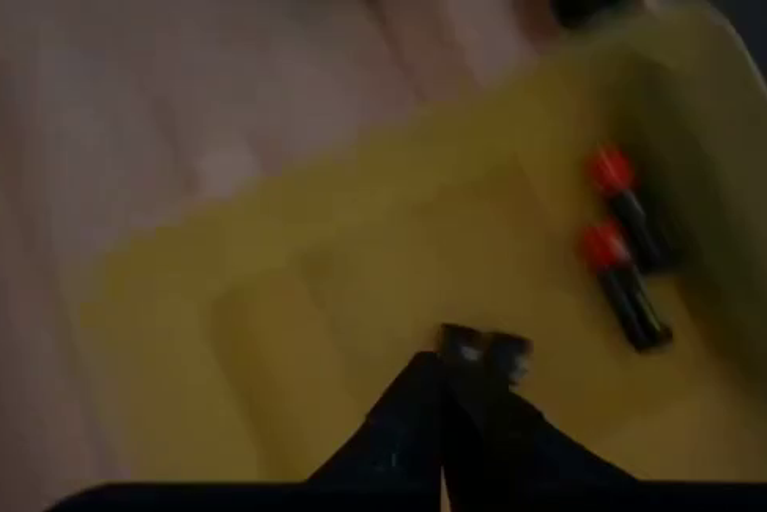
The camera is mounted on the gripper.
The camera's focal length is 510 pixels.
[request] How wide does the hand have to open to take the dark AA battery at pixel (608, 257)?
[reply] 0.5 in
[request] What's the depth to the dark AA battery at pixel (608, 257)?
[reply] 6.9 in
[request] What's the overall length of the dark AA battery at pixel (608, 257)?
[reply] 1.8 in
